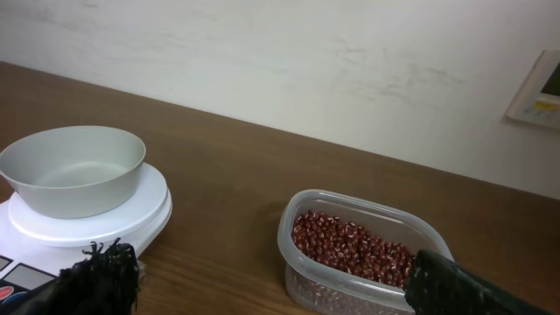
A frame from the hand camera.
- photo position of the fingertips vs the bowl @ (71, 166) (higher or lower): lower
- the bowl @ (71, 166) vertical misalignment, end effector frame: 2.8 inches down
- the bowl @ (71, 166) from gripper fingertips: 12.8 inches
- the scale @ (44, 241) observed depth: 9.7 inches
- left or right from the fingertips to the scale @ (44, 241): left
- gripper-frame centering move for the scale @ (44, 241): 8.0 inches left, then 3.8 inches down
